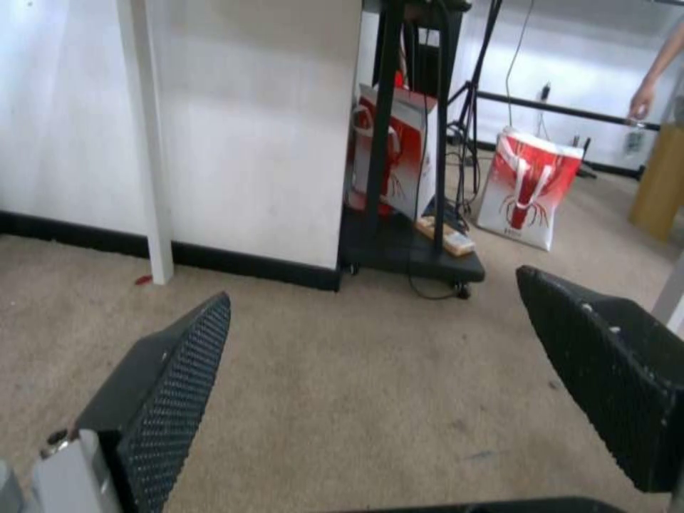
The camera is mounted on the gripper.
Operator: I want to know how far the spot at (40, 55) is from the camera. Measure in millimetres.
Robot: Close to 749mm.
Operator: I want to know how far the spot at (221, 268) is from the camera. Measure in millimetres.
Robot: Close to 909mm.
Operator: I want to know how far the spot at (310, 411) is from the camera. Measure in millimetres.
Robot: Close to 626mm.
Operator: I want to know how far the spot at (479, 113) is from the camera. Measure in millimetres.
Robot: Close to 2719mm.
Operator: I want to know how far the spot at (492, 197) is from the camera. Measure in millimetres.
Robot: Close to 1377mm.
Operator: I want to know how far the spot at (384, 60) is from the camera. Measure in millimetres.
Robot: Close to 840mm.
